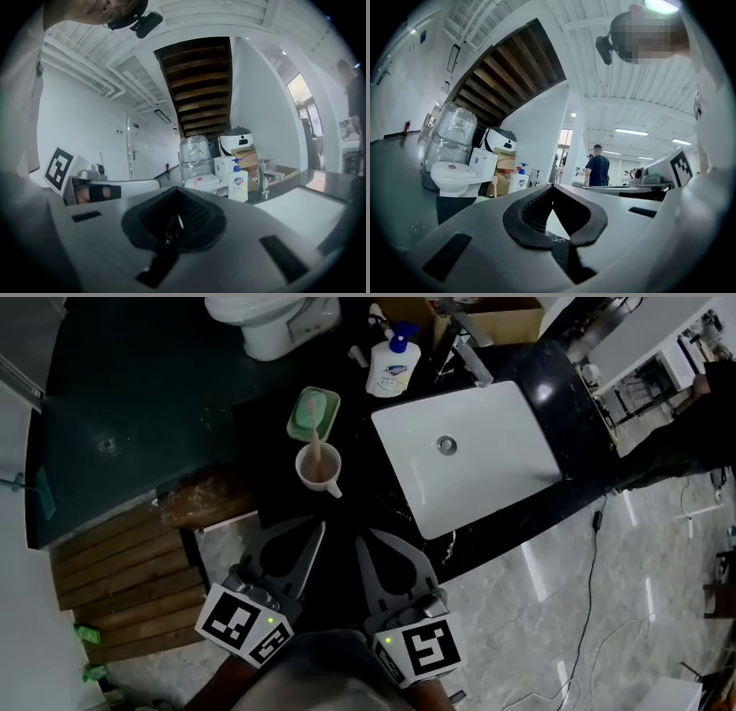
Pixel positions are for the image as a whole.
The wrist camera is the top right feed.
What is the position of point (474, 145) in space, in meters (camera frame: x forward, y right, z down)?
(1.243, -1.409, 0.012)

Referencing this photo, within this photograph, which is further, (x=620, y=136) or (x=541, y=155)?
(x=620, y=136)

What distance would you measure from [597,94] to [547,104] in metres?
1.312

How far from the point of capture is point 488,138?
1.163m

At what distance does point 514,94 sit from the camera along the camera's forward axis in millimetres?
1647

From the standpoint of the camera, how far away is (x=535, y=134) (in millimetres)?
1526

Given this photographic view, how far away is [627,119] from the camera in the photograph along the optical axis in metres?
2.233

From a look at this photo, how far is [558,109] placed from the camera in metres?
1.539

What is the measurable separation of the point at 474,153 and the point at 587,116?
3.163 meters

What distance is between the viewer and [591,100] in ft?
6.359

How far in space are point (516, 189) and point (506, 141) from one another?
3.693ft

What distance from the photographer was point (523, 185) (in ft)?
1.301

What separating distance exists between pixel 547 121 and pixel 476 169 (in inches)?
50.91

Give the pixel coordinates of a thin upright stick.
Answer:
(494, 183)

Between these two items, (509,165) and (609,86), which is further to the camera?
(609,86)

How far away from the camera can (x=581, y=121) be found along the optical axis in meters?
2.241

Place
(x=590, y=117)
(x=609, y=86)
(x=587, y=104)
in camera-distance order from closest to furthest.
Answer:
(x=609, y=86), (x=587, y=104), (x=590, y=117)

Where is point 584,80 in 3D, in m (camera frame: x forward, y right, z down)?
(1.573, 0.693, -1.420)
